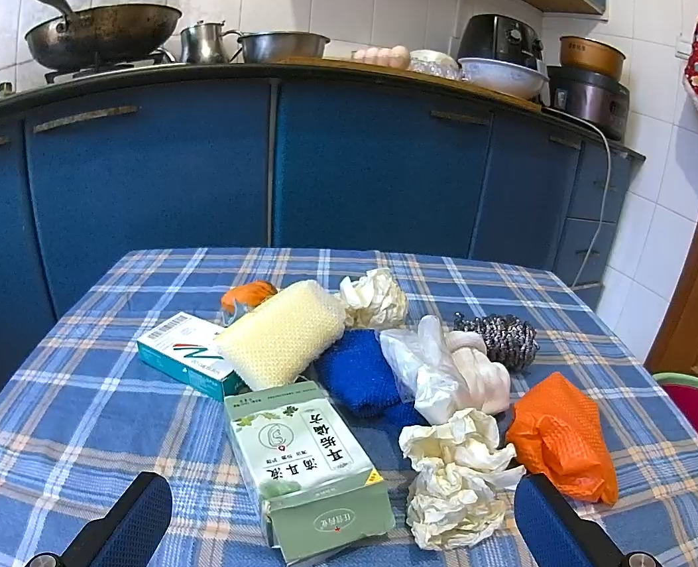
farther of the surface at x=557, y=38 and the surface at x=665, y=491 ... the surface at x=557, y=38
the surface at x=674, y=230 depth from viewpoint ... 1062 mm
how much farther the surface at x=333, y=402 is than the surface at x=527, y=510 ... 167 mm
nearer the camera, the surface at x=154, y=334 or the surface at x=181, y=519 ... the surface at x=181, y=519
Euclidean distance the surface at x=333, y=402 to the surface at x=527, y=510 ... 178 mm
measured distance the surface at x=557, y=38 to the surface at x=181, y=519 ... 1694 mm
